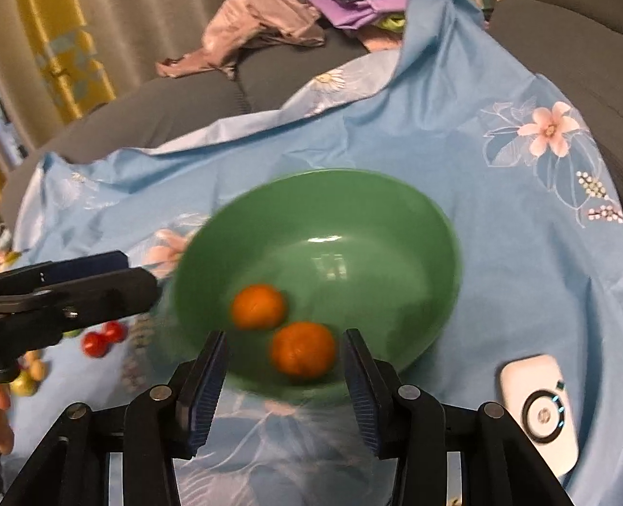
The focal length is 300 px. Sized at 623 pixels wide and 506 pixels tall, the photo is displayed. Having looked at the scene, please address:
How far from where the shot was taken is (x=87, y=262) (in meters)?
0.145

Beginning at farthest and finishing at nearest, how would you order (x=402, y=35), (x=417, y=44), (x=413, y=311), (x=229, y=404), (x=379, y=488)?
(x=402, y=35)
(x=417, y=44)
(x=413, y=311)
(x=229, y=404)
(x=379, y=488)

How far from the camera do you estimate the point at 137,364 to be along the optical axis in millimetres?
204

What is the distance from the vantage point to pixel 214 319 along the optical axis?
23.2 cm

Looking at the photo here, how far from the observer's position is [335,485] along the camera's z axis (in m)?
0.144

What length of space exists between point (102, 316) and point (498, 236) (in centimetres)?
34.5

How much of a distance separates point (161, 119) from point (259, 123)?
0.693ft

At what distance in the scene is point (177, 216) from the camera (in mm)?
410

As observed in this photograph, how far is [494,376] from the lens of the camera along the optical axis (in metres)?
0.178

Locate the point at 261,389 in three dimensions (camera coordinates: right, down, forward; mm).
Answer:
(-24, 67, 134)

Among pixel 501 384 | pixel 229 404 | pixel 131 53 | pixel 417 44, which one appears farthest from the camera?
pixel 131 53

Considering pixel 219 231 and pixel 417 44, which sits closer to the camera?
pixel 219 231

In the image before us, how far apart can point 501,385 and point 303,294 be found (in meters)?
0.183

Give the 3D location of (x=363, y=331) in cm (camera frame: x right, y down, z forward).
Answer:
(4.1, 6.1, 22.6)

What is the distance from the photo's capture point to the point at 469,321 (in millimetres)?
219

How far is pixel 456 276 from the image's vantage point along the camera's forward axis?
0.513ft

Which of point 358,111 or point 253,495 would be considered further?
point 358,111

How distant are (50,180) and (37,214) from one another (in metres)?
0.110

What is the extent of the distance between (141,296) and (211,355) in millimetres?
37

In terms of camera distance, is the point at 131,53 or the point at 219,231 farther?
the point at 131,53

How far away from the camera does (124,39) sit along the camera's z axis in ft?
2.114

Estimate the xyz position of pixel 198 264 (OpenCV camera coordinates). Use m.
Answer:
(-0.093, 0.009, 0.233)

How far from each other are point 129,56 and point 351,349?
1097 mm
